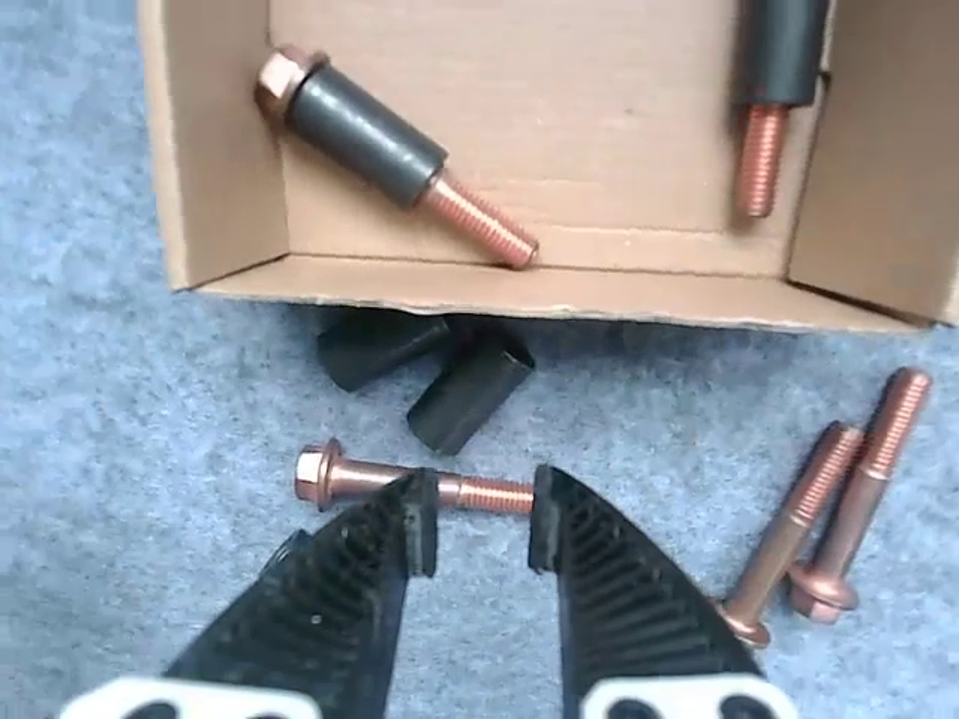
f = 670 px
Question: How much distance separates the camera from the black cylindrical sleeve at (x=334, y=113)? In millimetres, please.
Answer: 150

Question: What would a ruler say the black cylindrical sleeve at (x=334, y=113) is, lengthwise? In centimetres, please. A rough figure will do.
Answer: 3

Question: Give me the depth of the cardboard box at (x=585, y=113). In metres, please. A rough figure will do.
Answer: 0.16

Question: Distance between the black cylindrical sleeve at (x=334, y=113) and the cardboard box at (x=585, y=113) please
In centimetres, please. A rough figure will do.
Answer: 6

